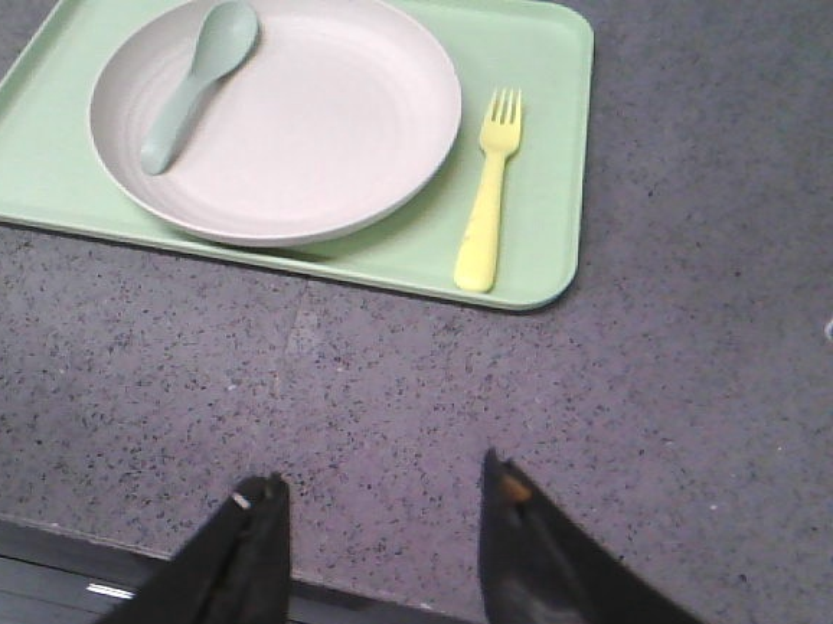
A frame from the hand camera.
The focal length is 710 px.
TCP centering move for the tray located at <529, 87>: 103 mm right, 55 mm up
TCP correction for the grey-green spoon located at <192, 79>: 121 mm left, 60 mm up
tool tip to the grey-green spoon located at <192, 79> along axis: 399 mm
the pale yellow fork located at <486, 192> lateral side vs the fingertips: right
the tray located at <529, 87> offset from the fingertips along pointing direction: 407 mm
